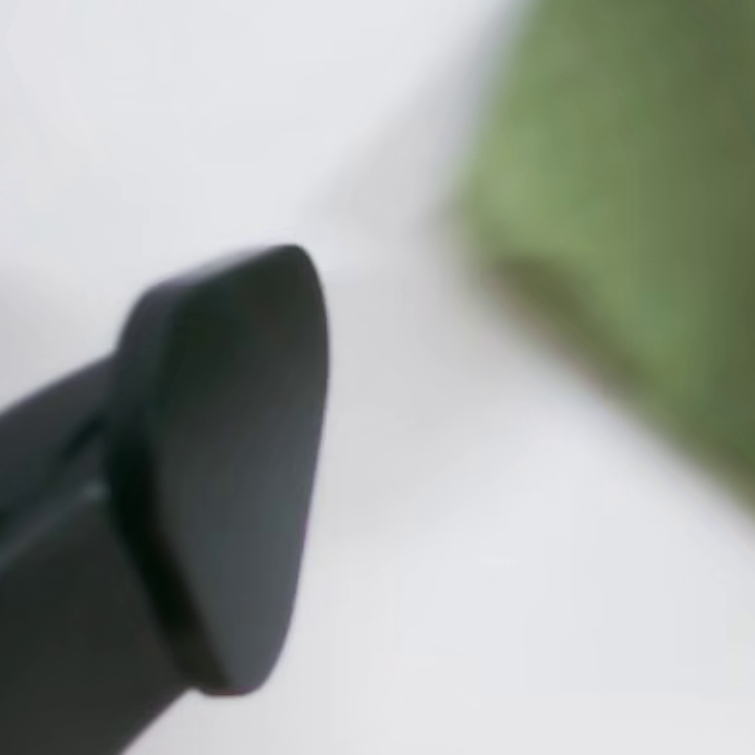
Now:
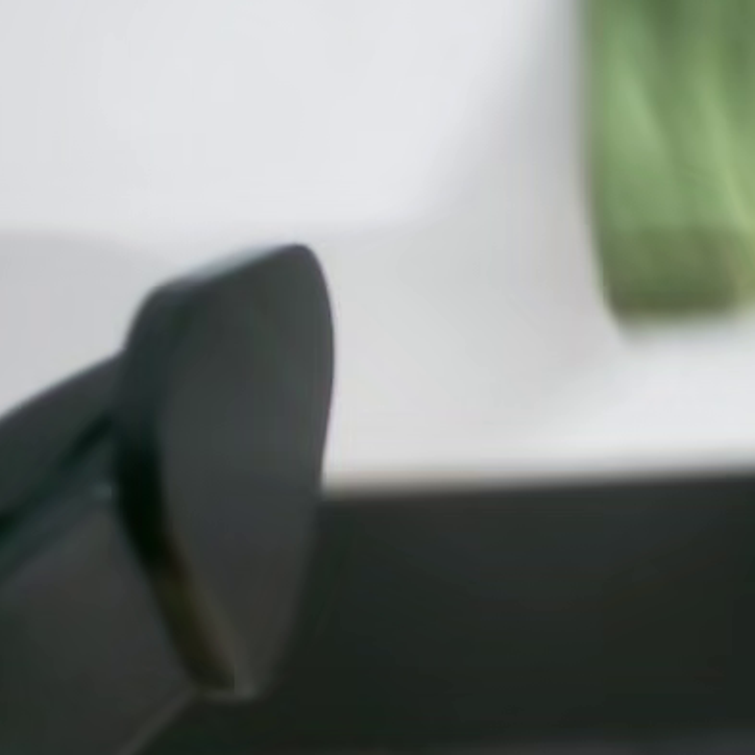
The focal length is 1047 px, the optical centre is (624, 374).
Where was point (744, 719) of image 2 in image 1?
out of view
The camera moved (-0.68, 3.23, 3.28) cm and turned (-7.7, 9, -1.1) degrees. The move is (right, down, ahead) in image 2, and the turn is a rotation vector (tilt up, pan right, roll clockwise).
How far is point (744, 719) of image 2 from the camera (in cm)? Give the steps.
Same point in image 1: out of view, so can't triangulate
Depth ~ 52.8 cm
